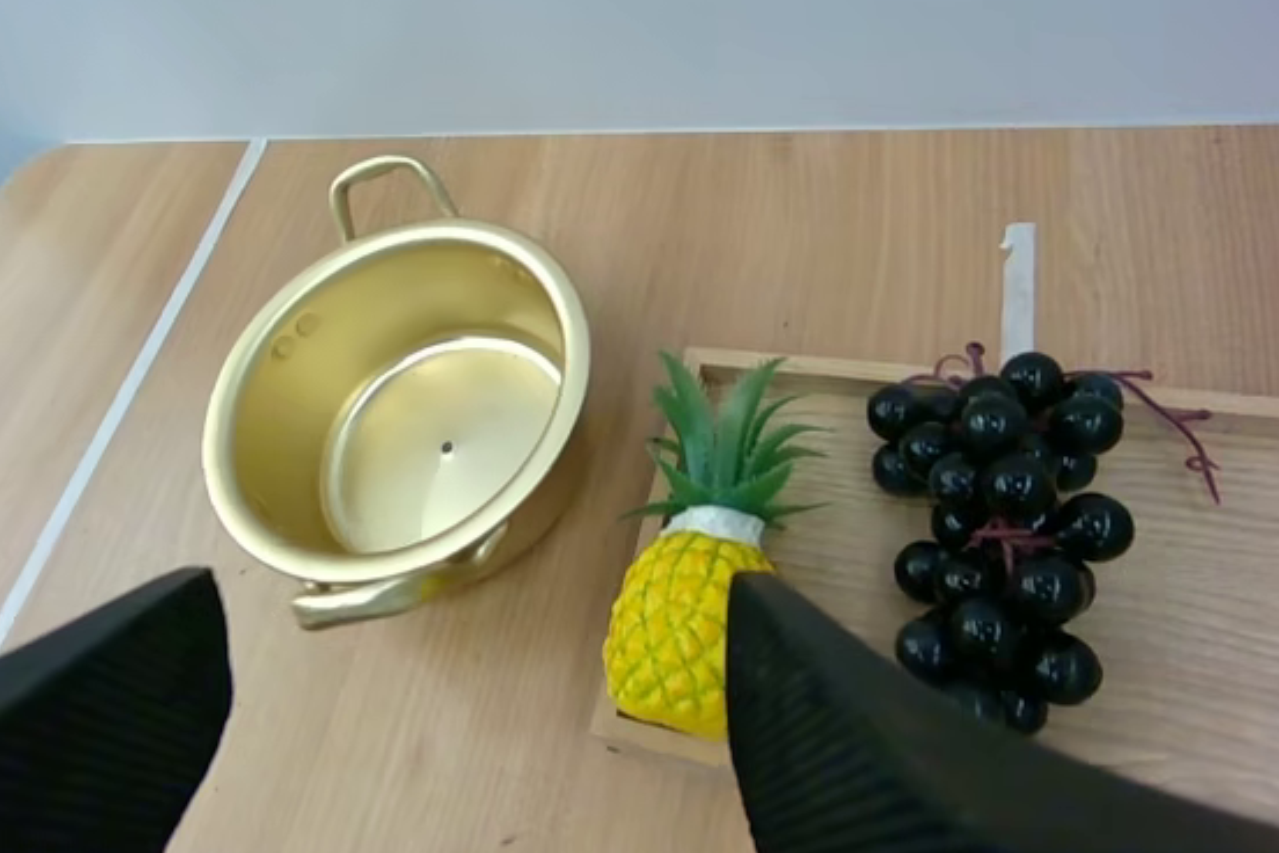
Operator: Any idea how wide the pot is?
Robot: Something like 0.158 m.
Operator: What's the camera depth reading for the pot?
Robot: 0.430 m or so.
